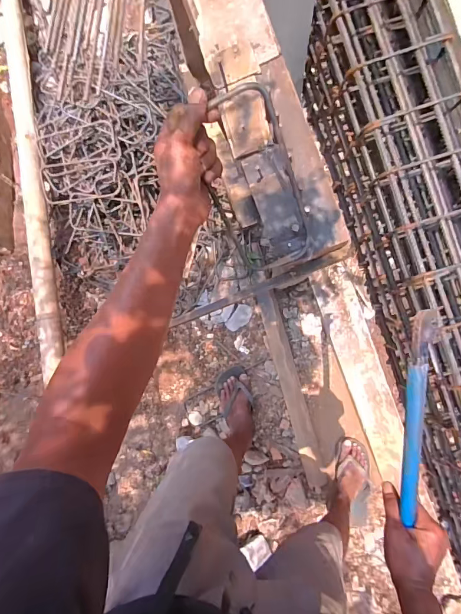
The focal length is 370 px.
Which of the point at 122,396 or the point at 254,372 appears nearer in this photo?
the point at 122,396

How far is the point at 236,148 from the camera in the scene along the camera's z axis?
0.607 meters

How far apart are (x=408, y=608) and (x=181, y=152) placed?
0.634 m

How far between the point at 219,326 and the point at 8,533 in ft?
3.795

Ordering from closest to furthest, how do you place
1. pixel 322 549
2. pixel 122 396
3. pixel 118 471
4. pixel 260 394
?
pixel 122 396, pixel 322 549, pixel 118 471, pixel 260 394

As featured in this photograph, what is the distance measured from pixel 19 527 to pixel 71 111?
1.334 m

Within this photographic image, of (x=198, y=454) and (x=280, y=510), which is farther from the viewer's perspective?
(x=280, y=510)

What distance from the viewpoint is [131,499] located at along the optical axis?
123.5 cm

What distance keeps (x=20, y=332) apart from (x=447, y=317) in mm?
1310

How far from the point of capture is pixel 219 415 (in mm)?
1353

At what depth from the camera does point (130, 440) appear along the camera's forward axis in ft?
4.172

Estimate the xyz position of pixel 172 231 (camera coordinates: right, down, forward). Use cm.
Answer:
(-6.4, -8.4, 41.0)

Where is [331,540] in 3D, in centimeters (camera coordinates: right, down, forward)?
(22.5, 52.0, 82.4)

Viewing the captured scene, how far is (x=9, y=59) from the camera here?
1.288 meters

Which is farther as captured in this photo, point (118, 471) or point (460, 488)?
point (118, 471)

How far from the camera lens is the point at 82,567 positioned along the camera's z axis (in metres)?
0.203

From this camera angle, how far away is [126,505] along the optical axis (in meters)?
1.224

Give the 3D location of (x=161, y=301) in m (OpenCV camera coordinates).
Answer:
(-0.074, -0.006, 0.397)

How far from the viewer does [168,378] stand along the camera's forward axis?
135.7cm

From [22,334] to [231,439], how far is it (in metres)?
0.812

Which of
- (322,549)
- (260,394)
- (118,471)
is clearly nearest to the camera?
(322,549)

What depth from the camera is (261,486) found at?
53.07 inches

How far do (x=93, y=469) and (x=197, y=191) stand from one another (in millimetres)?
307
